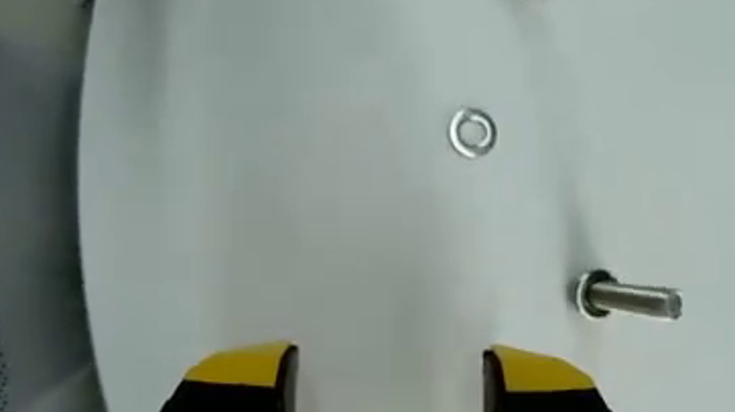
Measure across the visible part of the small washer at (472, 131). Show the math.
Physical size ≈ 2.0 cm
Opposite edges: (454, 150), (489, 115)
Size in the image = √((489 − 454)² + (150 − 115)²) = 49 px
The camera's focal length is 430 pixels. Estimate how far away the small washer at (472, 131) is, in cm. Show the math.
Distance = focal length × physical size ÷ size in the image = 430 × 2.0 ÷ 49 = 17.6 cm
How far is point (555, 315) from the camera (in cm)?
15.2
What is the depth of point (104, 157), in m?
0.176
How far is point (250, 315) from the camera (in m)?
0.158
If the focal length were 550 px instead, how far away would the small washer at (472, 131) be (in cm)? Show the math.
Distance = focal length × physical size ÷ size in the image = 550 × 2.0 ÷ 49 = 22.4 cm
